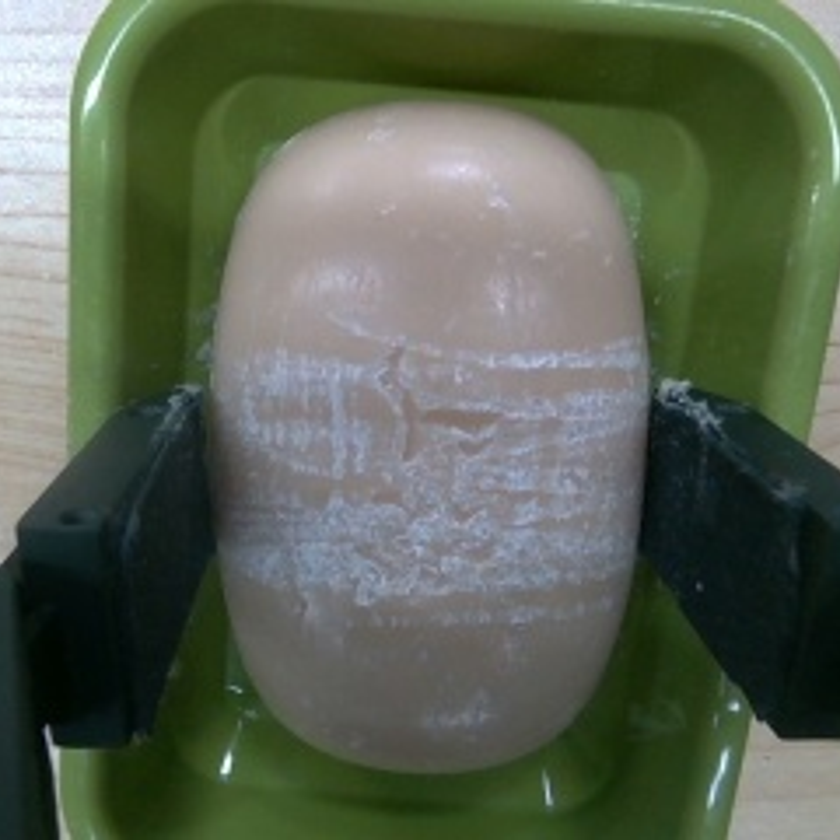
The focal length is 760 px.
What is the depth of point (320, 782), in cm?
11.7
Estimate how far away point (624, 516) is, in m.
0.084
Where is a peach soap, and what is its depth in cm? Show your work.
Location: (425, 435)
Edges: (408, 772), (445, 104)
Apparent size = √((445 − 408)² + (772 − 104)²) = 669 px
True size ≈ 7.4 cm
Distance from the camera = focal length × true size ÷ apparent size = 760 × 7.4 ÷ 669 = 8.4 cm
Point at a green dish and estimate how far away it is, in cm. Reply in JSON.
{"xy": [134, 173], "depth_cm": 9.2}
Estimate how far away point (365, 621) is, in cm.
8.3
